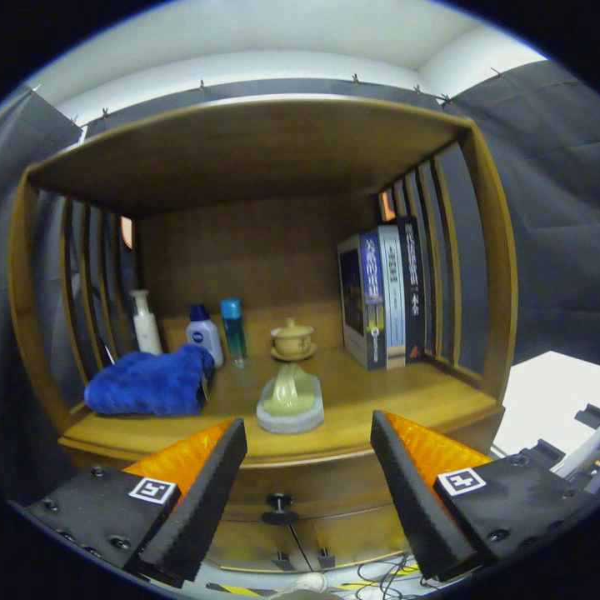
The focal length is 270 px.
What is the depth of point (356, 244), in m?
0.412
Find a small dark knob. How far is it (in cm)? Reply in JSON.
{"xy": [279, 502], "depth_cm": 21.5}
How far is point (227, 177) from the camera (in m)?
0.368
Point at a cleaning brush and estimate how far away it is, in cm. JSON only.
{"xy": [289, 400], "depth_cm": 26.9}
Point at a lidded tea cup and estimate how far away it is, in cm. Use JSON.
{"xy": [293, 341], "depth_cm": 48.3}
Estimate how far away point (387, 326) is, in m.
0.405
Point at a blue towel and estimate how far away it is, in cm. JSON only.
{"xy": [149, 384], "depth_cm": 28.3}
